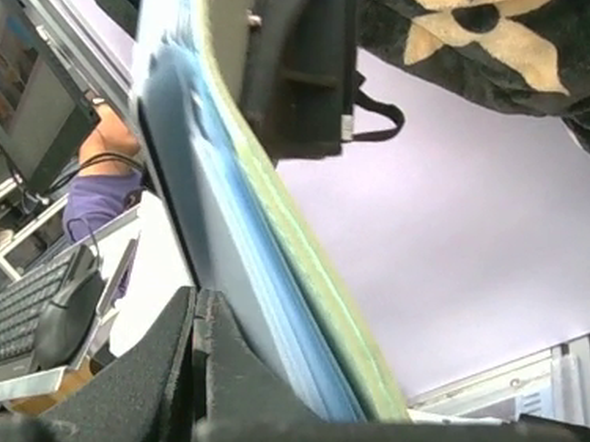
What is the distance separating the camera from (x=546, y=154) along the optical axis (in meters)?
0.649

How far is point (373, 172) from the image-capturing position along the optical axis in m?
0.703

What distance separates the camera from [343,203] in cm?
72.8

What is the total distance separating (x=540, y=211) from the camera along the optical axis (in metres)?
0.679

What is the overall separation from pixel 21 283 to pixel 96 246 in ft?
0.623

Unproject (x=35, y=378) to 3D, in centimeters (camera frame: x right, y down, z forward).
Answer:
(-23.0, 13.9, 57.8)

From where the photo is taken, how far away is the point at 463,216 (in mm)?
702

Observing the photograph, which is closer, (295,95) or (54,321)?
(295,95)

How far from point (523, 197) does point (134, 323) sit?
1.318 ft

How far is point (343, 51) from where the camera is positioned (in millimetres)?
228

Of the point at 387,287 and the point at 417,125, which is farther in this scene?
the point at 387,287

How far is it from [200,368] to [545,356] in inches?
28.03

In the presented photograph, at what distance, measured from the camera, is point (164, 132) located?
0.122m

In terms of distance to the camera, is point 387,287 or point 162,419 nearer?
point 162,419

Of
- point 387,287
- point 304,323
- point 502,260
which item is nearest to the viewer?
point 304,323

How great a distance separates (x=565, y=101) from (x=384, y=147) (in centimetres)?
23.5

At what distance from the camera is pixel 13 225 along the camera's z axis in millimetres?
4367

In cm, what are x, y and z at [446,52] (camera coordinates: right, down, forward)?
(11.0, -12.5, 51.5)

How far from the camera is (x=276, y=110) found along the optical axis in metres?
0.197

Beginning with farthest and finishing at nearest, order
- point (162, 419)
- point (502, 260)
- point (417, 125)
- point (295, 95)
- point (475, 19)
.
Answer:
1. point (502, 260)
2. point (417, 125)
3. point (475, 19)
4. point (295, 95)
5. point (162, 419)

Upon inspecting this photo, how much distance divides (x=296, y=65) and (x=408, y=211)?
50.6 centimetres

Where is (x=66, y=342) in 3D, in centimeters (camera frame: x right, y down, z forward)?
(-19.4, 10.3, 55.9)

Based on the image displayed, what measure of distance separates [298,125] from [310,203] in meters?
0.509
